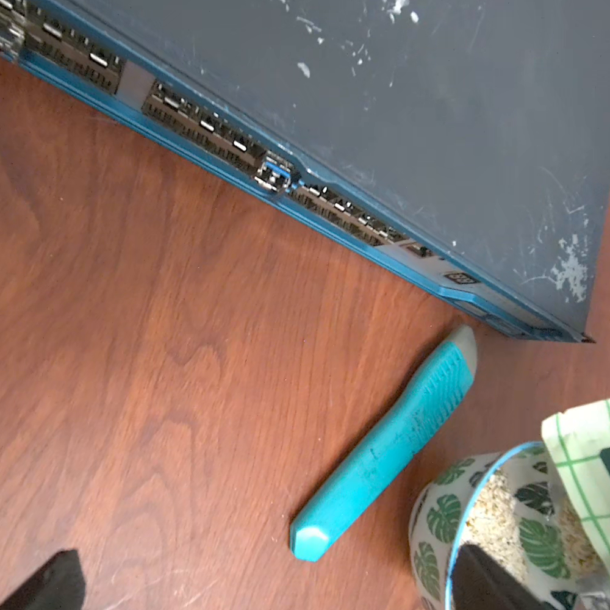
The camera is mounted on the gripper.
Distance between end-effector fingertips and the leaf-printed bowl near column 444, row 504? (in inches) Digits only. 5.7
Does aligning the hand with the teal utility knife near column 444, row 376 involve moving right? yep
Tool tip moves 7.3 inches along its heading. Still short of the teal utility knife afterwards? nope
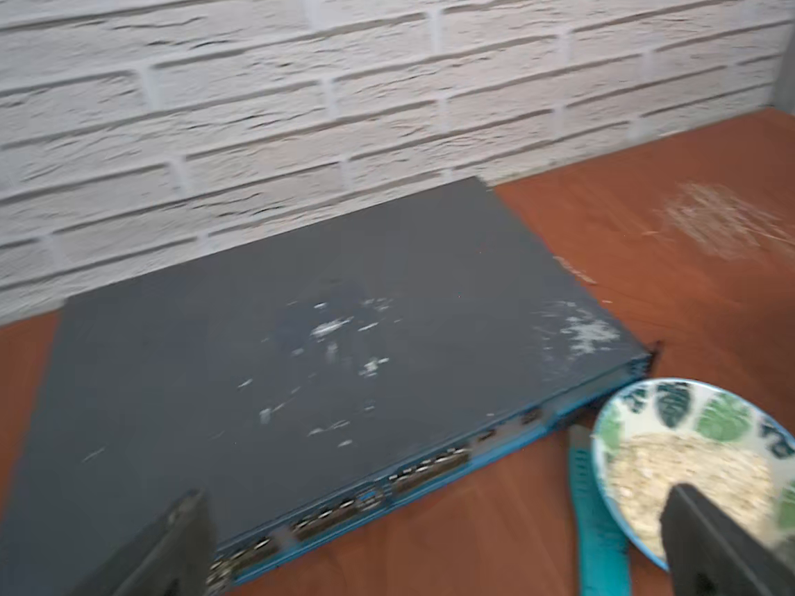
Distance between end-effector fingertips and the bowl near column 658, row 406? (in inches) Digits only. 10.7
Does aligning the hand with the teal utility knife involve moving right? yep
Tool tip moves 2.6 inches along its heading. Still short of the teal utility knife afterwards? yep
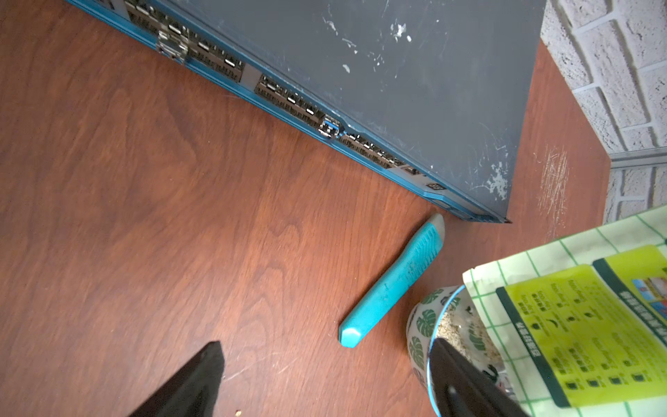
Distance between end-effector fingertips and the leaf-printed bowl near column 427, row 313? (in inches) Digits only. 5.9
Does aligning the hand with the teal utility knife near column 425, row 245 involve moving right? yep
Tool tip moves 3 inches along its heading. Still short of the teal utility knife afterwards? yep
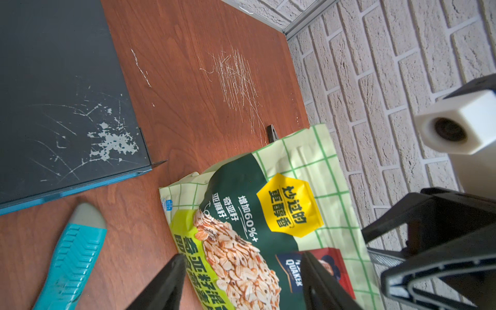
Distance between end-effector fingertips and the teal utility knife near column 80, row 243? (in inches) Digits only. 7.1
